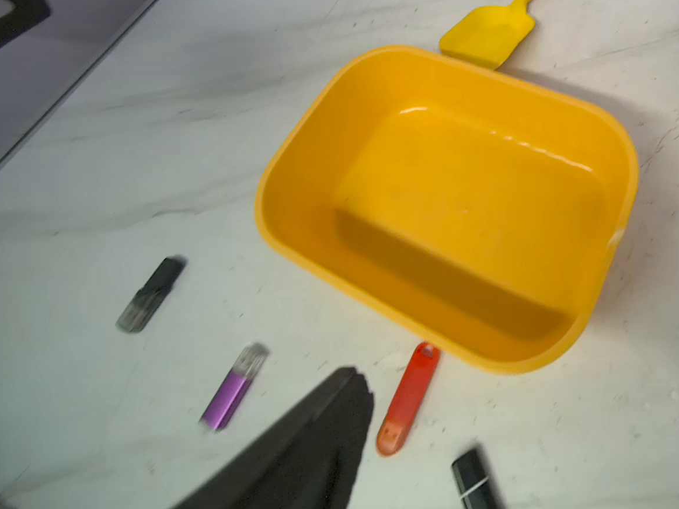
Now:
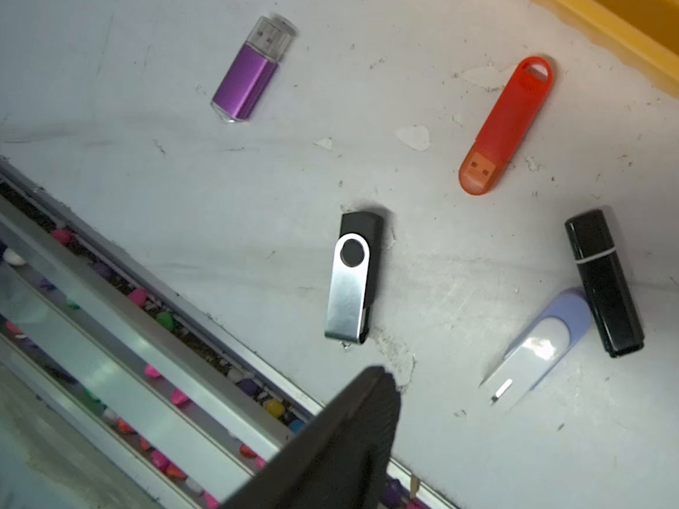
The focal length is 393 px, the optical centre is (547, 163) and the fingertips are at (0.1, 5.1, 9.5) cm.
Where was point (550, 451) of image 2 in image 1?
out of view
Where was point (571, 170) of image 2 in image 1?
[455, 420]
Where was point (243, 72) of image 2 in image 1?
[227, 391]
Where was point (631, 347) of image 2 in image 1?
out of view
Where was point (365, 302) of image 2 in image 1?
out of view
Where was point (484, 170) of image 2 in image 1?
[394, 434]
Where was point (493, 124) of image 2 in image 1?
[399, 396]
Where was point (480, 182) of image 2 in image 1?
[392, 444]
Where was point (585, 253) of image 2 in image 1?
[466, 487]
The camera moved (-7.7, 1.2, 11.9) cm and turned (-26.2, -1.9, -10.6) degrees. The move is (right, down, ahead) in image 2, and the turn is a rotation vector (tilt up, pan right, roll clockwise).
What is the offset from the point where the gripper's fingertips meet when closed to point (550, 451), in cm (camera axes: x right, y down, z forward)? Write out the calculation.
Match in image 1: out of view, so can't triangulate
Depth by eye: about 17.5 cm
Right of the camera: about 0.1 cm
Down from the camera: about 12.0 cm
Offset = (right, down, depth) - fingertips = (0.1, 12.0, 17.5) - (0.1, 5.1, 9.5) = (0.0, 6.9, 8.0) cm
Between the fingers? no
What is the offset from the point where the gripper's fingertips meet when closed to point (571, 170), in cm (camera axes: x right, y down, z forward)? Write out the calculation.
Match in image 1: (455, 420)
Lens distortion: small
Without the rotation = (455, 420) rotated by (26.2, 1.9, 10.6) degrees = (458, 195)
Disparity in x = 458 - 571 = -113 px
Pixels from centre = 458 - 547 = -89 px
Depth = (focal length * move right - pixels from centre * move ahead) / disparity = (393 * (-7.7) - (-89) * 11.9) / (-113) = (-3026.1 - (-1059.1)) / (-113) = -1967 / (-113) = 17.4 cm
Right of the camera = (x - centre x) * depth / focal length = (571 - 547) * 17.4 / 393 = 1.1 cm
Down from the camera = (y - centre y) * depth / focal length = (170 - 163) * 17.4 / 393 = 0.3 cm
Offset = (right, down, depth) - fingertips = (1.1, 0.3, 17.4) - (0.1, 5.1, 9.5) = (1.0, -4.8, 7.9) cm
Between the fingers? no
